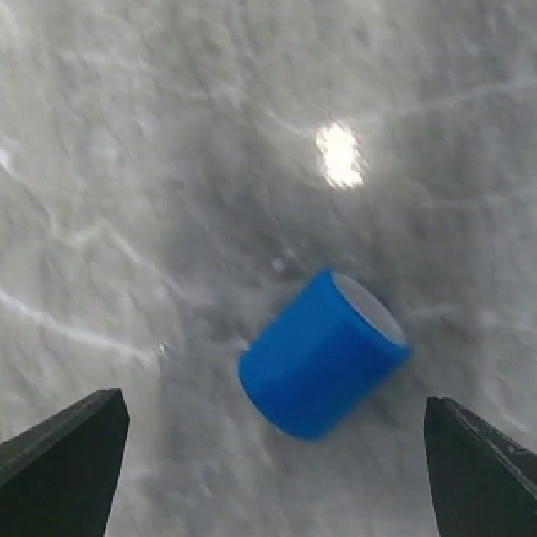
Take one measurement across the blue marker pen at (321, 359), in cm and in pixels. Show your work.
Physical size ≈ 2.7 cm
Opposite edges: (278, 315), (362, 400)
Size in pixels = √((362 − 278)² + (400 − 315)²) = 120 px
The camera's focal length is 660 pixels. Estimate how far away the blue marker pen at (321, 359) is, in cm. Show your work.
Distance = focal length × physical size / size in pixels = 660 × 2.7 / 120 = 14.9 cm
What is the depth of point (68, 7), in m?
0.153
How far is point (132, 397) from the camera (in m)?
0.181
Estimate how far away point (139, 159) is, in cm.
16.1
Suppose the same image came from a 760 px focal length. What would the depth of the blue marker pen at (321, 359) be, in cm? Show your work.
Distance = focal length × physical size / size in pixels = 760 × 2.7 / 120 = 17.1 cm
